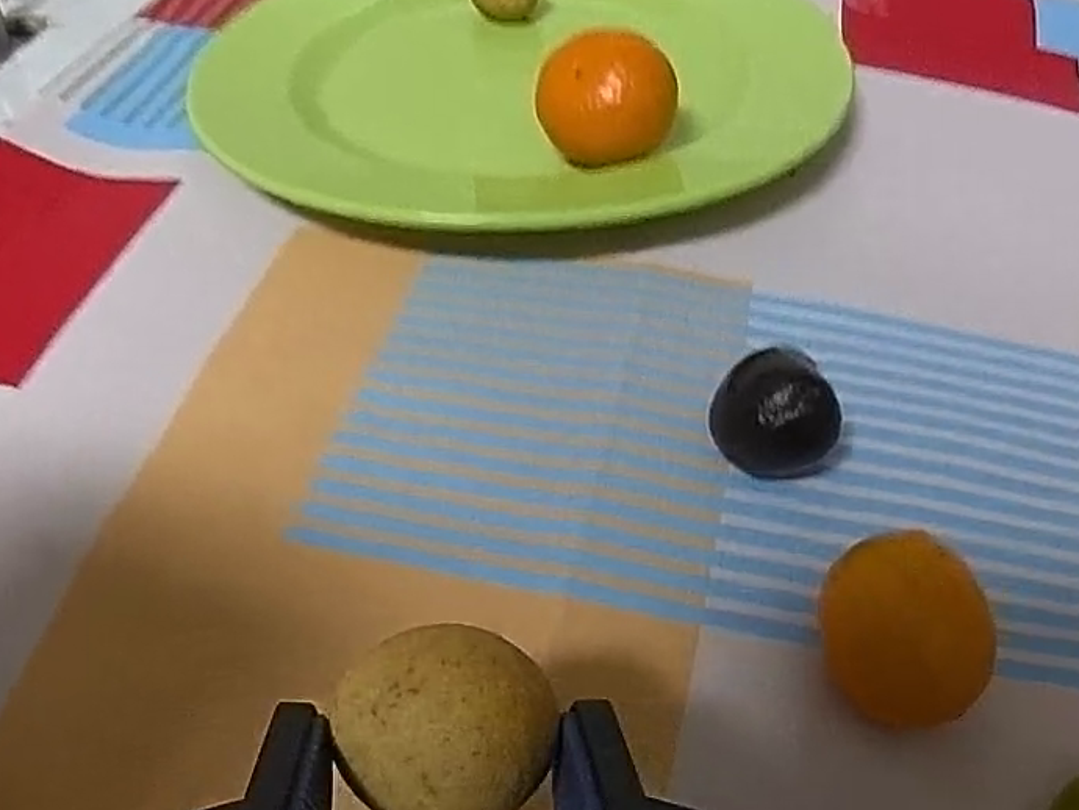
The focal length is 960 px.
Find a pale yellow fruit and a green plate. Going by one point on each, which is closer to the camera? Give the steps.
Pale yellow fruit: pixel (440, 724), depth ~ 10.3 cm
Green plate: pixel (362, 89), depth ~ 30.5 cm
Depths: 10.3 < 30.5
Answer: pale yellow fruit
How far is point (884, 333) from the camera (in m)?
0.218
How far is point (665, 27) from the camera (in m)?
0.314
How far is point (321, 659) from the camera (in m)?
0.177
